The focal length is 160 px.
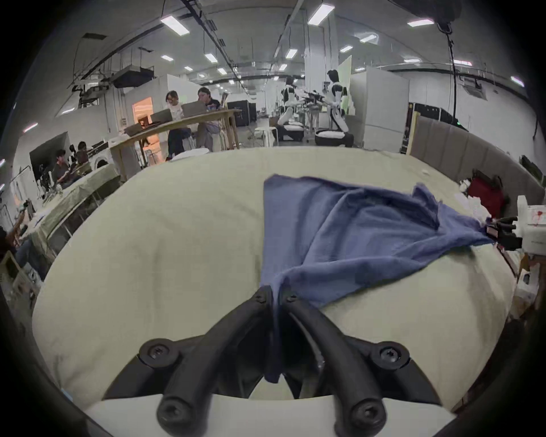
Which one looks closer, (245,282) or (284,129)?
(245,282)

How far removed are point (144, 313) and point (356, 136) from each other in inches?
148.59

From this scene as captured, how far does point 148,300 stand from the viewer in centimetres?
17.8

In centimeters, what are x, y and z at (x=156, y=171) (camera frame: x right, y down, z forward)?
(-63.7, -25.8, 71.0)

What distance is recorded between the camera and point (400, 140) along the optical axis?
2.380 meters

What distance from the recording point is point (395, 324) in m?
0.140

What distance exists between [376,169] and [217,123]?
2.277 metres

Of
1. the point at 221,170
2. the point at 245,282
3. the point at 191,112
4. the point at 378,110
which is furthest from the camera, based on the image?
the point at 378,110

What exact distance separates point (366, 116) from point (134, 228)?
3445mm

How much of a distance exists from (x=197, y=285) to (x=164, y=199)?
358 millimetres

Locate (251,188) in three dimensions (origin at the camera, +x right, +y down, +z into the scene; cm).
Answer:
(-6.1, -8.5, 44.4)

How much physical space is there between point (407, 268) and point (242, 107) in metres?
8.199

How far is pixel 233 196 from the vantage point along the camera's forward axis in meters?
0.414

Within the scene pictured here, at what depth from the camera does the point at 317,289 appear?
159mm

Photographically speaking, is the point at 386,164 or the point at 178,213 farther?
the point at 386,164

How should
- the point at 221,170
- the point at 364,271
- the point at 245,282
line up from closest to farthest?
the point at 364,271
the point at 245,282
the point at 221,170

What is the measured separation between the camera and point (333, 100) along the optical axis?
212.0cm

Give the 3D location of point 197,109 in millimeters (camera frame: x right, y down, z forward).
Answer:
(-917, -1324, 1523)

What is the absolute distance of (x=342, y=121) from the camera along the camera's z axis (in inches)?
95.35

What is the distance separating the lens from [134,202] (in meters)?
0.438

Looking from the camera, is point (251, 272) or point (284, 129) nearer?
point (251, 272)

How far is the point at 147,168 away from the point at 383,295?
1256 millimetres

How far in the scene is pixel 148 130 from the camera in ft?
4.119
